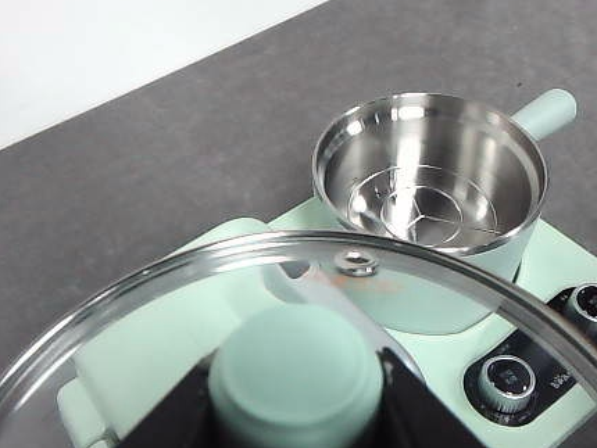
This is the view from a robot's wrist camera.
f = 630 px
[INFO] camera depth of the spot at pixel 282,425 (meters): 0.10
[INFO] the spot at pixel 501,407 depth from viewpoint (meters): 0.40
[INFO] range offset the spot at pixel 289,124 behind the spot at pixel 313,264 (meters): 0.50
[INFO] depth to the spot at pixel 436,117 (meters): 0.48
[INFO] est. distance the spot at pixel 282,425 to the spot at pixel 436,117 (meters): 0.41
